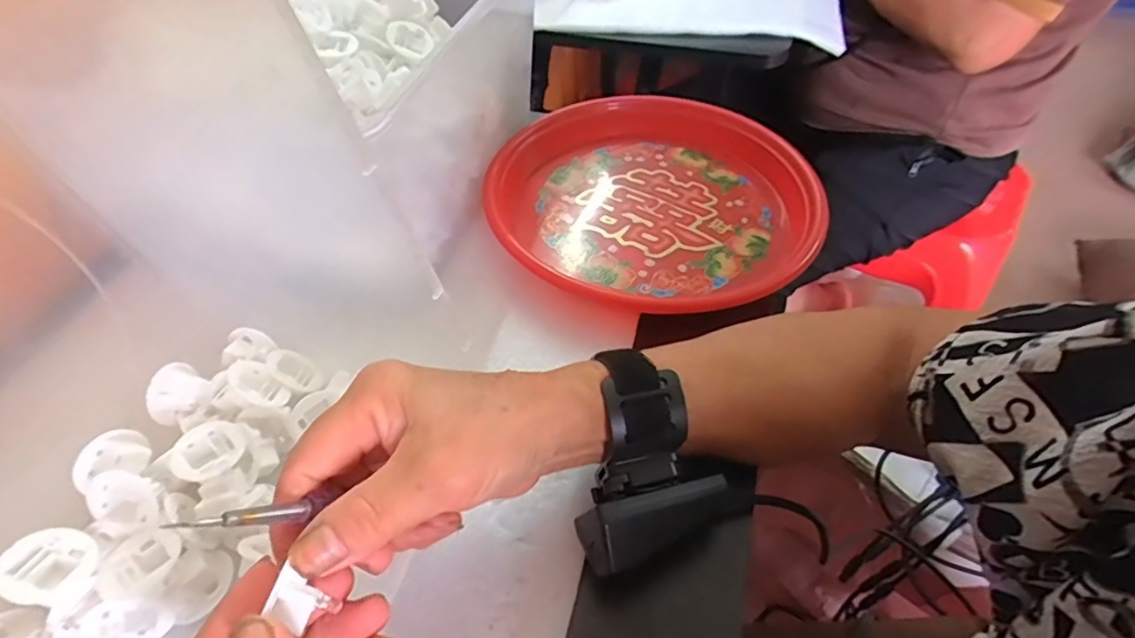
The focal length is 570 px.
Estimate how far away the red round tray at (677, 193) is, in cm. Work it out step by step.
Opposite edges: (483, 204), (829, 206)
Real size ≈ 25.5 cm
Size in pixels = sqrt((829 - 483)^2 + (206 - 204)^2) = 346 px
Depth = focal length * real size / size in pixels = 570 * 25.5 / 346 = 42.0 cm
